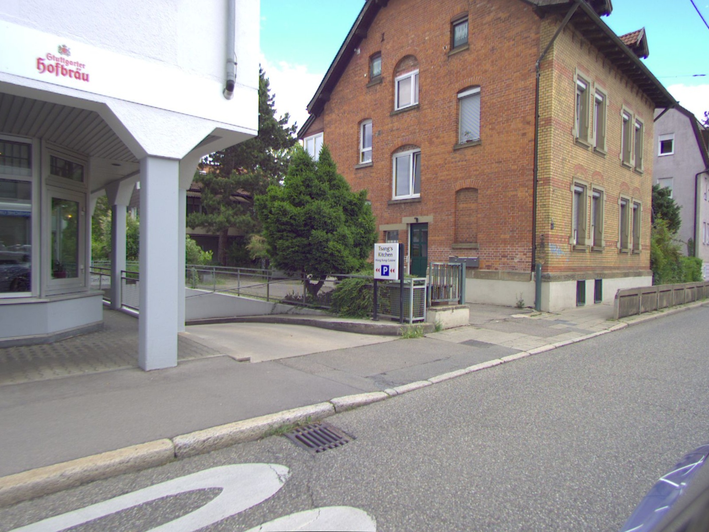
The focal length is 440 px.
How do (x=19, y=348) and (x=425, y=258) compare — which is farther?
(x=425, y=258)

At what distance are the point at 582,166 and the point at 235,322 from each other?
39.1 feet

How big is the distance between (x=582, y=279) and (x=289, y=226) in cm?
1023

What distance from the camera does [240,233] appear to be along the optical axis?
110ft

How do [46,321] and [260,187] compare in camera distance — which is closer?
[46,321]

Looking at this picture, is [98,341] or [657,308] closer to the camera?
[98,341]

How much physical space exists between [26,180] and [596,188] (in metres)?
16.7

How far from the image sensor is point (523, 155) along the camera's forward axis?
13.8 m

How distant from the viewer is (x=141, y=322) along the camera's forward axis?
5404mm

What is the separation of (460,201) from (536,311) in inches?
178

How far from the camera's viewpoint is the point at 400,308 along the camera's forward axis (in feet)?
31.0

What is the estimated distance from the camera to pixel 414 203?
16803 mm

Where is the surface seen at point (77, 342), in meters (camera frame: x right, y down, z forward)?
(-4.34, 1.16, 6.59)

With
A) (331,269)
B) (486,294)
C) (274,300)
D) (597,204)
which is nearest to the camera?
(331,269)

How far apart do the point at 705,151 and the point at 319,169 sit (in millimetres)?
29426

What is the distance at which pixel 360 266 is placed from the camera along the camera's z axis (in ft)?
37.3

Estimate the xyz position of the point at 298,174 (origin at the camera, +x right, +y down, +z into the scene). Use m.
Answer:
(-1.50, -2.36, 11.67)

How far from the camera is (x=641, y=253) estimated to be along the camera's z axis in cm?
1974

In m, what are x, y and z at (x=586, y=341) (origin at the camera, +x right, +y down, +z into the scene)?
(4.62, 1.45, 9.22)

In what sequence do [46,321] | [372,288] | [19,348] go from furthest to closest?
[372,288]
[46,321]
[19,348]

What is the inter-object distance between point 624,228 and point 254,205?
1517cm

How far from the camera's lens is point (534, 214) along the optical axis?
13693 mm

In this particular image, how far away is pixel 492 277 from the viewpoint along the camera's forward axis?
14589 millimetres
